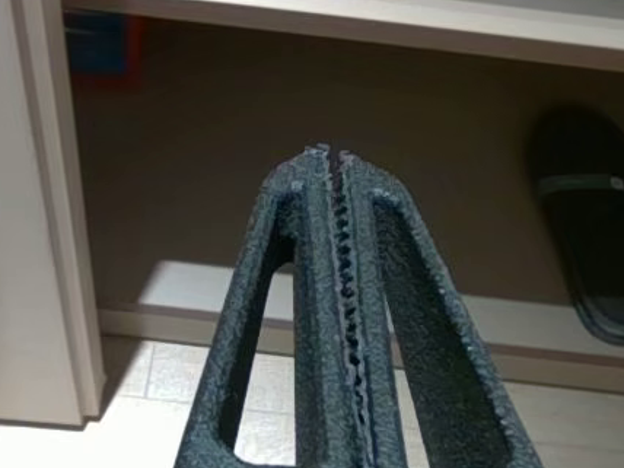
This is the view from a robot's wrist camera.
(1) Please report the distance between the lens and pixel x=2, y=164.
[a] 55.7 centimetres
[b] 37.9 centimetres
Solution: a
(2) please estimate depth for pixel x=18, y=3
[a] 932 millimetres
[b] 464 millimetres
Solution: b
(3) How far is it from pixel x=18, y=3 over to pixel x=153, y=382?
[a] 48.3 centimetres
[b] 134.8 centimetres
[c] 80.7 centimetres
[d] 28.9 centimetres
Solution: a
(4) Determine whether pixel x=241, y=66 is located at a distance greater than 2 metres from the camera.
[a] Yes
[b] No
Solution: b
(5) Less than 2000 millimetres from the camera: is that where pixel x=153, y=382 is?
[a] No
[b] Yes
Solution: b
